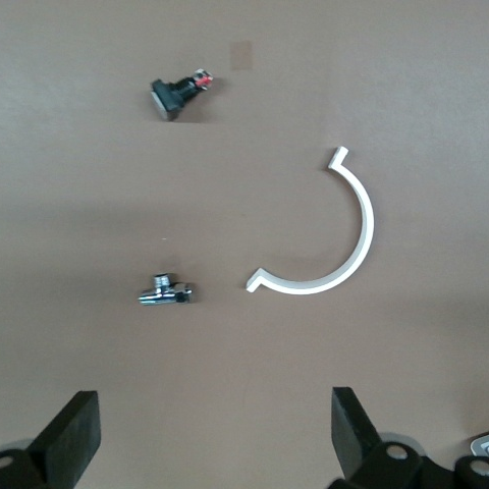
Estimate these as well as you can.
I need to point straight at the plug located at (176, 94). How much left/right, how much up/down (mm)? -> left by 58 millimetres, then up by 200 millimetres
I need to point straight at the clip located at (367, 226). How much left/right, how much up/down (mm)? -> right by 150 millimetres, then up by 62 millimetres
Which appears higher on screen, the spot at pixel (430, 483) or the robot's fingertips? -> the robot's fingertips
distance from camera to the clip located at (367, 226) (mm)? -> ~445 millimetres
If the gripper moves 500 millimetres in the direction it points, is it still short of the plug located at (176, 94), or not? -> no
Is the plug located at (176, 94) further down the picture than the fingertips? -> no
